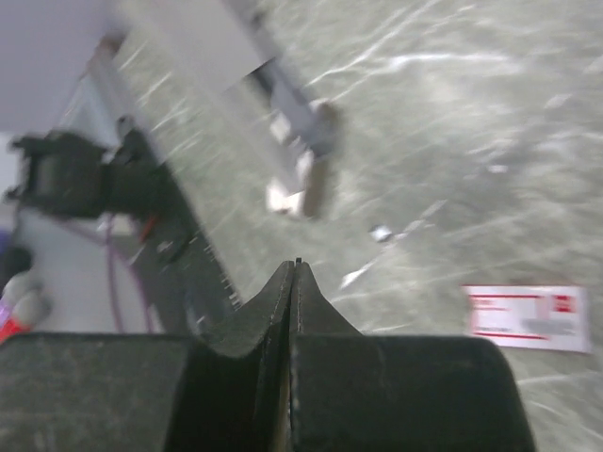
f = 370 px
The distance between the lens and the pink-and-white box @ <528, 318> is 23.1 centimetres.
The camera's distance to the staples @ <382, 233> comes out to 30.1 centimetres.
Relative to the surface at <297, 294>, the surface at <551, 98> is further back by 13.7 centimetres.
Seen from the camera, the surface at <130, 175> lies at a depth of 42.7 centimetres.
